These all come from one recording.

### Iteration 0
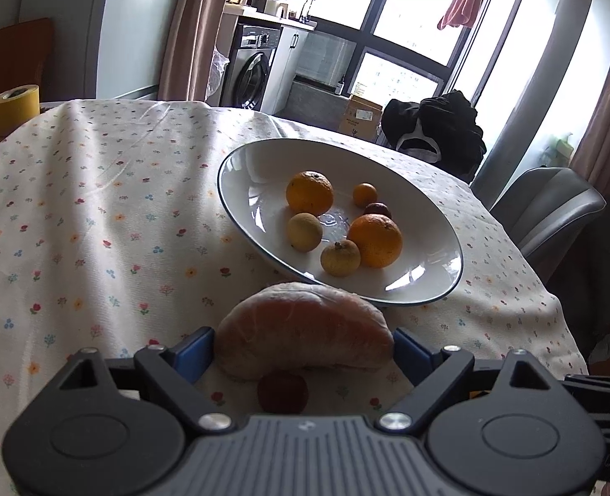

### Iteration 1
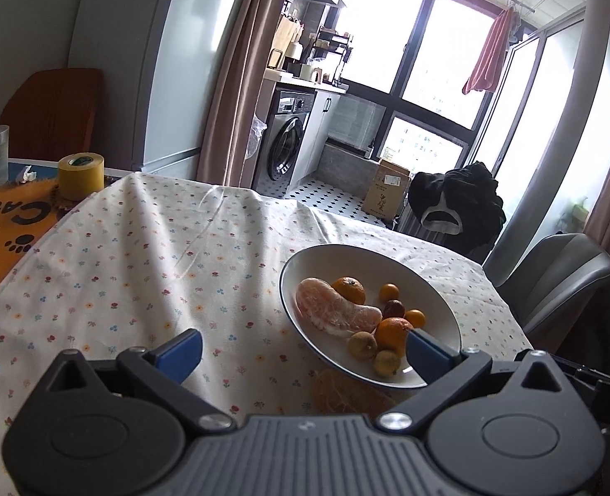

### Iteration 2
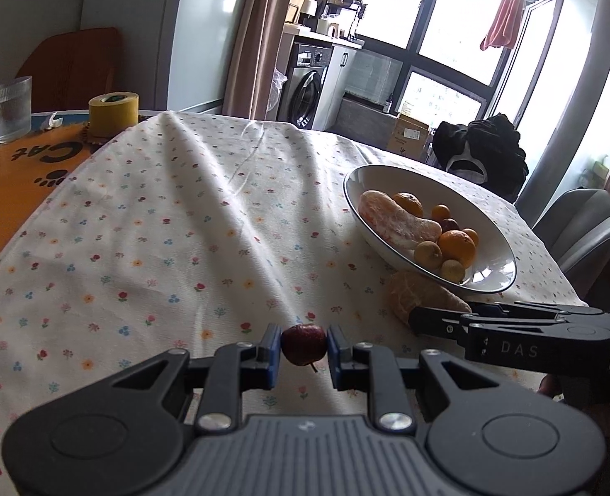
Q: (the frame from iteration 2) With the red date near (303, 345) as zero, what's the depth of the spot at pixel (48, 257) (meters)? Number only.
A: 0.059
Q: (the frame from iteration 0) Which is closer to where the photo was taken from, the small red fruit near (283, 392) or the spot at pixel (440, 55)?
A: small red fruit near (283, 392)
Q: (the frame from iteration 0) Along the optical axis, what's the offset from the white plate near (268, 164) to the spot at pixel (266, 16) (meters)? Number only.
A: 1.088
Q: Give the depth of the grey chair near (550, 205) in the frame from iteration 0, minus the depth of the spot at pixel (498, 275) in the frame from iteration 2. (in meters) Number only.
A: 0.596
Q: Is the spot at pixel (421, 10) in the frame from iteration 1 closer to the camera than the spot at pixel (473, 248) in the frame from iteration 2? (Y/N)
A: N
